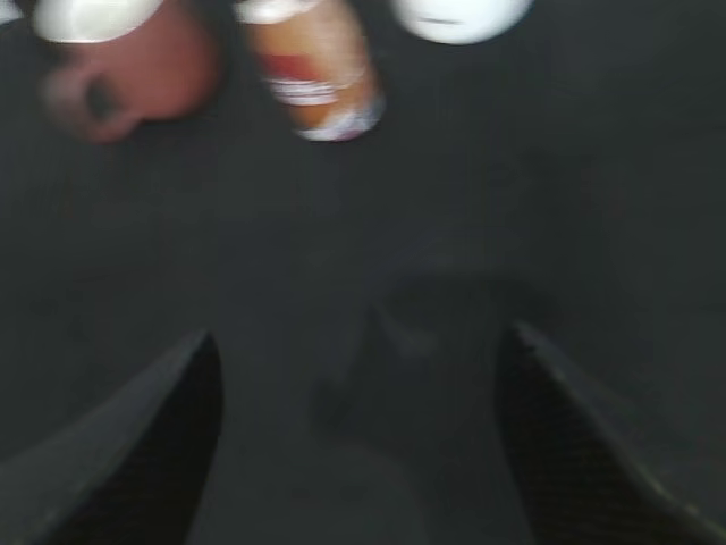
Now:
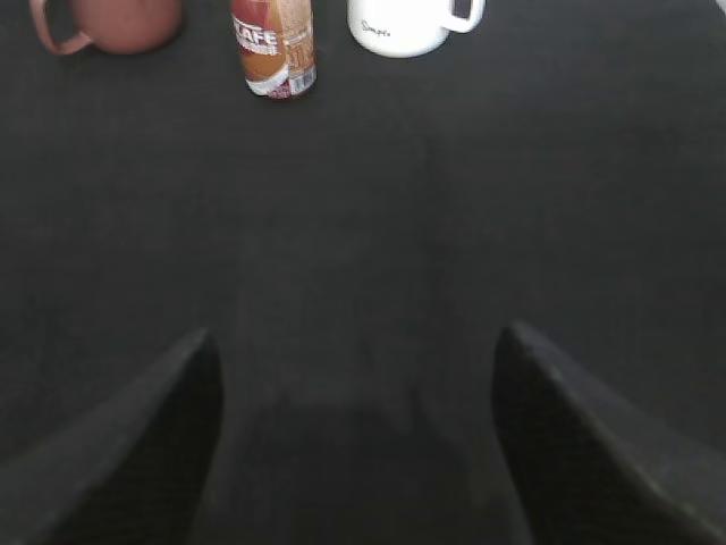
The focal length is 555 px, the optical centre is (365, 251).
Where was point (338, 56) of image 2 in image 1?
[401, 60]
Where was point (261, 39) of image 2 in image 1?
[312, 95]
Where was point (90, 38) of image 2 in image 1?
[131, 110]
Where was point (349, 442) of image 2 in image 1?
out of view
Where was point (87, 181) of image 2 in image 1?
[171, 287]
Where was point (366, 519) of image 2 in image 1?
out of view
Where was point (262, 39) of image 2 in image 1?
[313, 95]
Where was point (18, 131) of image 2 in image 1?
[91, 236]
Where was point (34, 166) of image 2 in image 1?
[116, 277]
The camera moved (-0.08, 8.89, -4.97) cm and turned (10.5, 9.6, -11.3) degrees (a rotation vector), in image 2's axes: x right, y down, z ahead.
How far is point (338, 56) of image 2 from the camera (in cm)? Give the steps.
Match in image 1: (401, 60)
Lens distortion: small
With the camera's turn undone = (401, 60) rotated by (-10.5, -9.6, 11.3) degrees = (334, 169)
Parallax in y = 169 − 56 = 113 px
Pixels from centre = 169 − 251 = -82 px
Depth = (focal length × move down − pixels from centre × move ahead) / parallax = (555 × 8.89 − (-82) × (-4.97)) / 113 = (4933.95 − 407.54) / 113 = 4526.41 / 113 = 40.1 cm
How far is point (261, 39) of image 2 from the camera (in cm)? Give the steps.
Match in image 1: (312, 95)
Lens distortion: small
With the camera's turn undone = (312, 95) rotated by (-10.5, -9.6, 11.3) degrees = (242, 181)
Parallax in y = 181 − 39 = 142 px
Pixels from centre = 181 − 251 = -70 px
Depth = (focal length × move down − pixels from centre × move ahead) / parallax = (555 × 8.89 − (-70) × (-4.97)) / 142 = (4933.95 − 347.9) / 142 = 4586.05 / 142 = 32.3 cm
